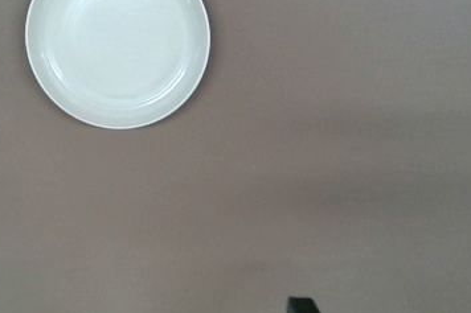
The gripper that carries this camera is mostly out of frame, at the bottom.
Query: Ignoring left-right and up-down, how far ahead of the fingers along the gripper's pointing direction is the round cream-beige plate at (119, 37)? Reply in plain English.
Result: Only counting the approach direction, the round cream-beige plate at (119, 37) is forward of the fingertip plane by 42.4 centimeters.
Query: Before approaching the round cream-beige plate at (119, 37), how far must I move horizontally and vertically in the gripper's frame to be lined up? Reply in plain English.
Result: To center the round cream-beige plate at (119, 37) on the tool axis, the gripper moves 4.6 centimeters to the left and 10.6 centimeters up.
